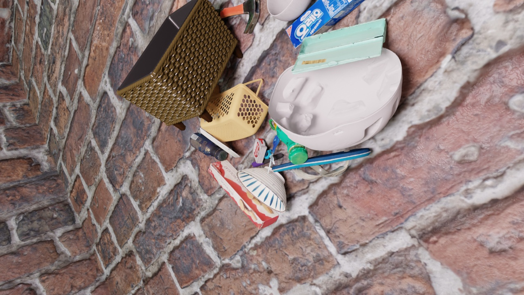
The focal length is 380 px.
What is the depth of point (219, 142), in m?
1.166
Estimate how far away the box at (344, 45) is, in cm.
78.9
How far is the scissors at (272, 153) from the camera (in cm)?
104.8
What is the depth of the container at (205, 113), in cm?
122.9
